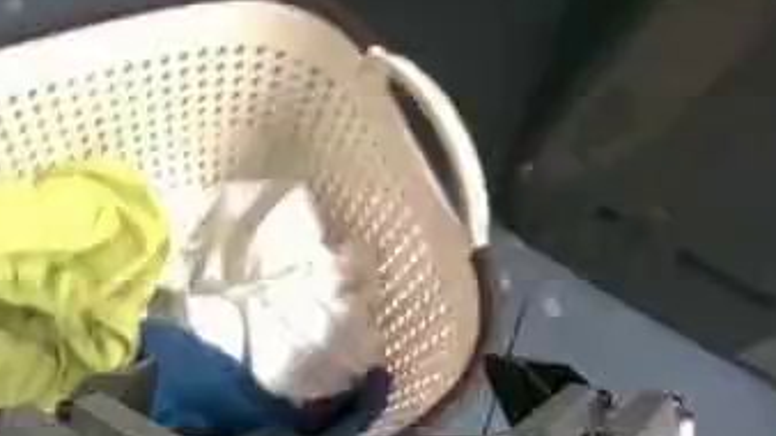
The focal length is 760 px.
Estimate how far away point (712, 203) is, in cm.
50.5
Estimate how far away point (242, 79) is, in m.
0.531
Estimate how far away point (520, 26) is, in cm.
78.0
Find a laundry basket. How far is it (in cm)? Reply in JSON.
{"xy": [219, 90], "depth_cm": 53.8}
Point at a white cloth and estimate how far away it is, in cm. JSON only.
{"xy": [265, 290], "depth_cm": 51.4}
